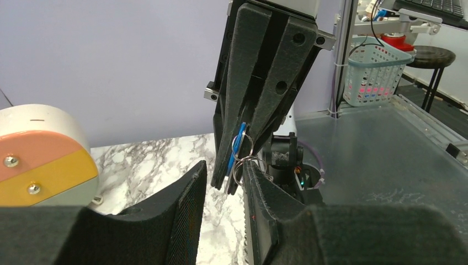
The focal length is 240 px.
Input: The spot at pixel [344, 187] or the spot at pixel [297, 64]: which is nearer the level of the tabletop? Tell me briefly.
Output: It's the spot at pixel [344, 187].
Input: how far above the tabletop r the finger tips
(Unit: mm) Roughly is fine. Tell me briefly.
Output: The drop is 368 mm.
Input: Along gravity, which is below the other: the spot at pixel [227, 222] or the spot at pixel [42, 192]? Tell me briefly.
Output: It's the spot at pixel [227, 222].
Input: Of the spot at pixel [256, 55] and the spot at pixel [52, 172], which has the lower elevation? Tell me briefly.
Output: It's the spot at pixel [52, 172].
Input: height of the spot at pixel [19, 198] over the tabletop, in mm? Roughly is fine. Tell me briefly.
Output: Its height is 127 mm.
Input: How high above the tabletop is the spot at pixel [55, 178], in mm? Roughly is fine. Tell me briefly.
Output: Its height is 137 mm.
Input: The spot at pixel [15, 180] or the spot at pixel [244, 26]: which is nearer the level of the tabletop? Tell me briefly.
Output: The spot at pixel [15, 180] is lower.
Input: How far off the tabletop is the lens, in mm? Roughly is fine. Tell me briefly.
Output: It's 470 mm up.
